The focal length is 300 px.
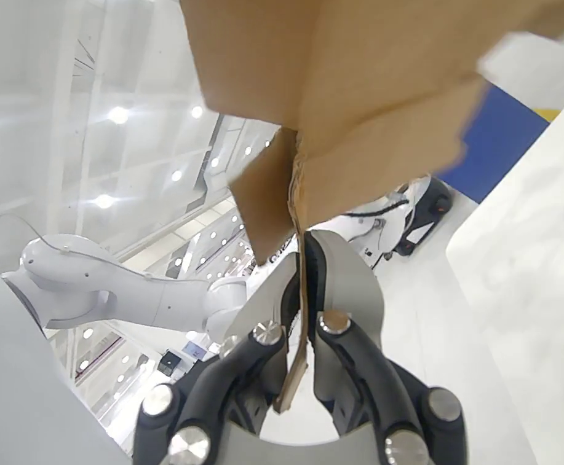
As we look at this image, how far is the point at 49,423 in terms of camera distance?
273 mm

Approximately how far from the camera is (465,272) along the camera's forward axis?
442 mm

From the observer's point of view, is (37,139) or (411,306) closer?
(411,306)

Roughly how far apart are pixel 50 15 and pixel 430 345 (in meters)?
5.052

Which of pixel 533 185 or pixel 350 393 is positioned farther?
pixel 533 185

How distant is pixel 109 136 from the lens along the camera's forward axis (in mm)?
4721

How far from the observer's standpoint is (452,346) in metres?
1.417

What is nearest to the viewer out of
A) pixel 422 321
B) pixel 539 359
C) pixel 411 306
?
pixel 539 359

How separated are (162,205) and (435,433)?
6.862 meters

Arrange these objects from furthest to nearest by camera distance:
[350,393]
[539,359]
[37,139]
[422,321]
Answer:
[37,139], [422,321], [539,359], [350,393]

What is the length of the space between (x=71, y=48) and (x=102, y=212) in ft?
8.260

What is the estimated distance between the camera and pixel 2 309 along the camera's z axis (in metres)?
0.297

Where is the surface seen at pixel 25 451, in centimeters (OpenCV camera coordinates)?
(-23.1, 19.5, 24.4)

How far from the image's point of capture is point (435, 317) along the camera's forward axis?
1.708 m

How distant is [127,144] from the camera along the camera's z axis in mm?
5012

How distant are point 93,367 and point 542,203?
684.0 cm

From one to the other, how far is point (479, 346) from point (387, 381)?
5.103 feet

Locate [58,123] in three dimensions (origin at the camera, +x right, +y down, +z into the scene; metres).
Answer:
(-2.981, -1.469, 4.049)

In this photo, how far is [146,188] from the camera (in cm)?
580.1

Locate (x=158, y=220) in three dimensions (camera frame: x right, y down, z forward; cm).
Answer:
(-258.8, -25.9, 651.0)

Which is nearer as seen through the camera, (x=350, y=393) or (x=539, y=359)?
(x=350, y=393)

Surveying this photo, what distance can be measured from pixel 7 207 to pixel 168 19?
137.30 inches

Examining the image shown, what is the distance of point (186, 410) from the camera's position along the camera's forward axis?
6.7cm
